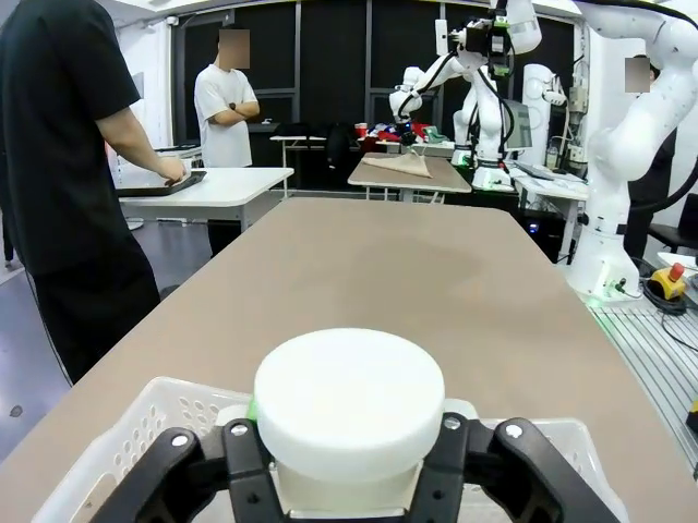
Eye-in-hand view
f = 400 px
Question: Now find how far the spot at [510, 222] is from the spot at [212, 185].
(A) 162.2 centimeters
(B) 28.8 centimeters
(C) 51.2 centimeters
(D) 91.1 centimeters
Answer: D

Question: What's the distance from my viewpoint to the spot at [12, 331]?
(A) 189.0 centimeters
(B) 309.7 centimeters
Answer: A

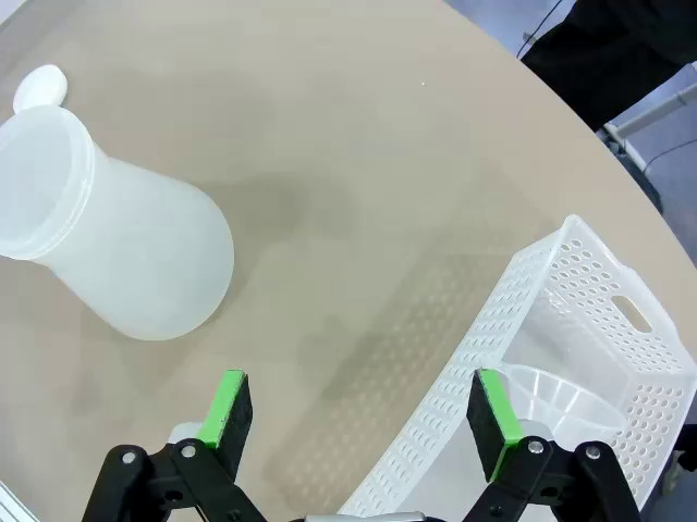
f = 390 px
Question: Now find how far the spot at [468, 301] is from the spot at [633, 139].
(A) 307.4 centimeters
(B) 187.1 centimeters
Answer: B

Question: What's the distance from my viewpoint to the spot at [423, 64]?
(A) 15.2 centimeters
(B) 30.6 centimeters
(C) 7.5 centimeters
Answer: B

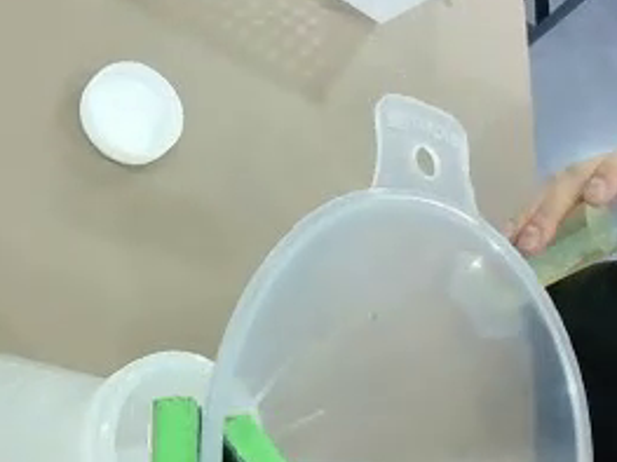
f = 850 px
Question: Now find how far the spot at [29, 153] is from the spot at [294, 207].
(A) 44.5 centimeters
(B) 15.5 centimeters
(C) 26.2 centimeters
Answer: B

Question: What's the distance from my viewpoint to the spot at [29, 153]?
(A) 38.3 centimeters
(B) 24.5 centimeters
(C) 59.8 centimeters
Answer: A

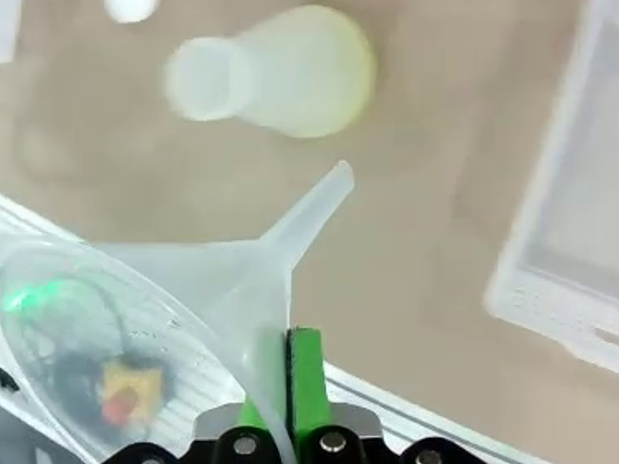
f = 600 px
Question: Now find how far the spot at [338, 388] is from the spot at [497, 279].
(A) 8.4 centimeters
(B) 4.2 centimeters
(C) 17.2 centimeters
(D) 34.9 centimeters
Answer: D

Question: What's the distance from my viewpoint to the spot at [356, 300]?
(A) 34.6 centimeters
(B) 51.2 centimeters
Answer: B

